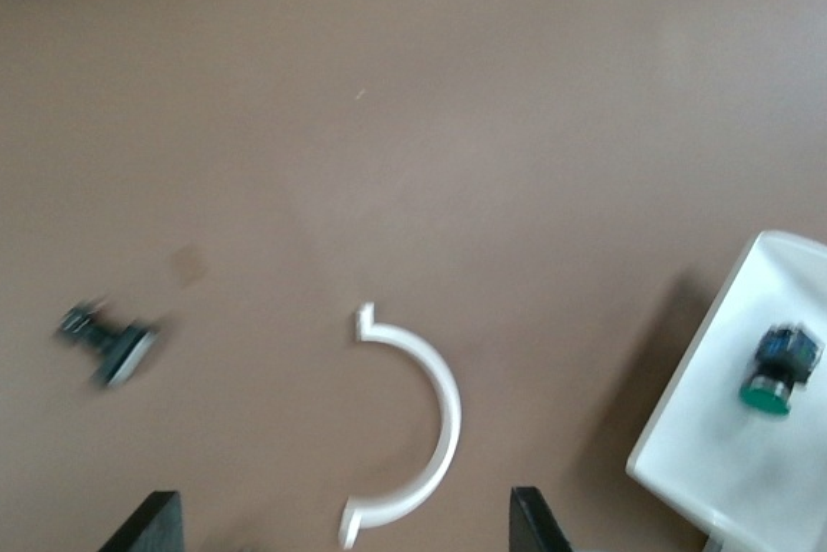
Q: What's the spacing between the jaw tips and the white curved strip at pixel 366,514? A rough figure will do.
A: 328 mm
